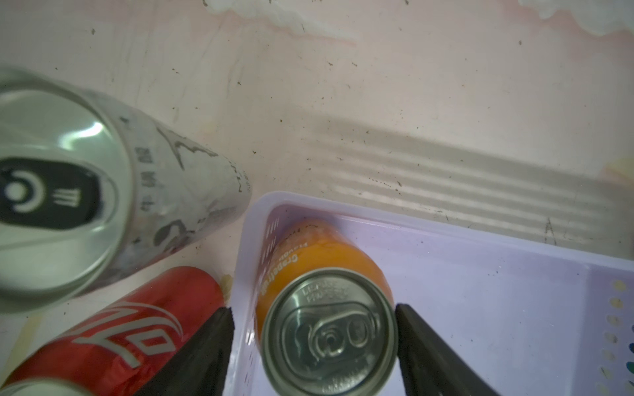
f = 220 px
Q: To tow the slim can at (324, 308) farther from the red can at (104, 358), which way should the robot drag it, left or right?
A: right
Q: If I tell you to grab whichever is farther right in the image, which do you take, the red can at (104, 358) or the slim can at (324, 308)?
A: the slim can
